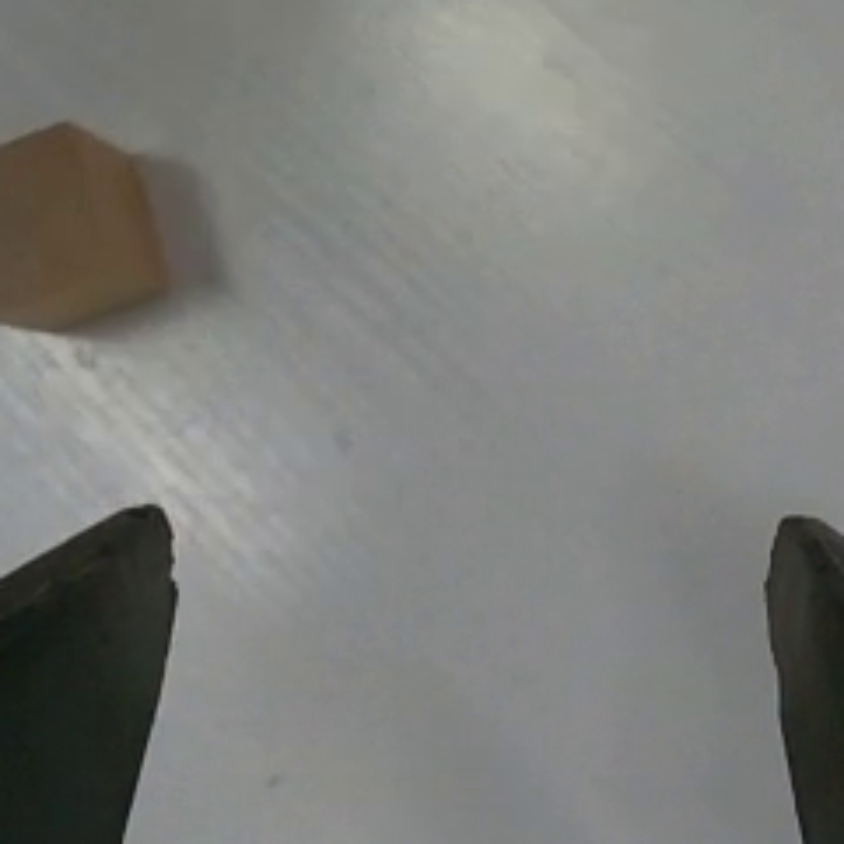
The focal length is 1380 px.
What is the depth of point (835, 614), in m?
0.116
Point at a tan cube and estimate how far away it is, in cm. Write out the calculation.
Pixel: (47, 215)
Edge pixels: (23, 139), (80, 323)
Size in the image = √((80 − 23)² + (323 − 139)²) = 193 px
True size ≈ 3.6 cm
Depth = focal length × true size / size in the image = 1380 × 3.6 / 193 = 25.7 cm
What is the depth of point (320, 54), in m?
0.279
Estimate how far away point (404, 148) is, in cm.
27.5
